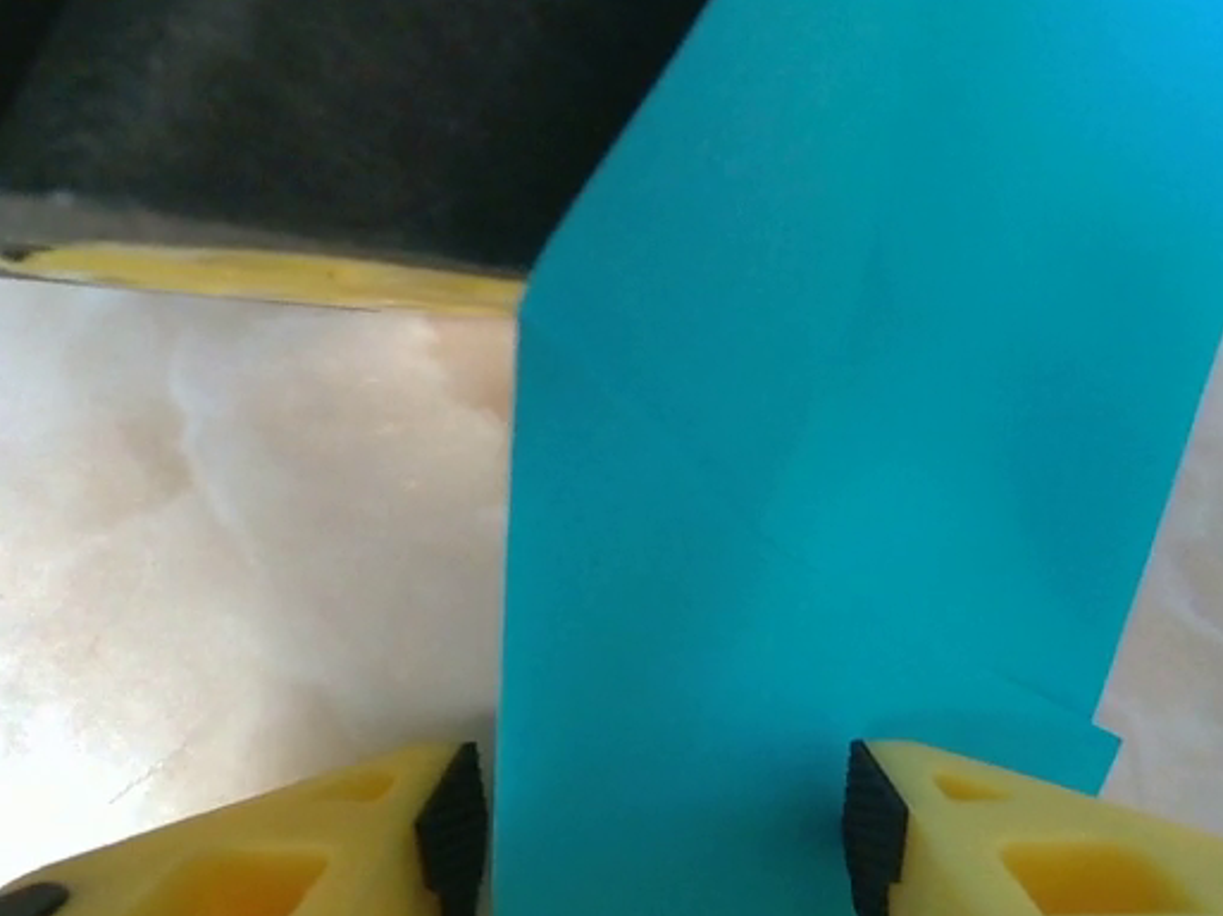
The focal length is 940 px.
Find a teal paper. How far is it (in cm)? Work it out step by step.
Position in the image: (876, 313)
Endpoints: (523, 321), (1159, 507)
Apparent span = √((1159 − 523)² + (507 − 321)²) = 663 px
Actual span ≈ 7.7 cm
Distance from the camera = focal length × actual span ÷ apparent span = 940 × 7.7 ÷ 663 = 10.9 cm
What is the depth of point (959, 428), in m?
0.105
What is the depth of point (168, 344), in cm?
10.0
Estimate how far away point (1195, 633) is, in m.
0.109
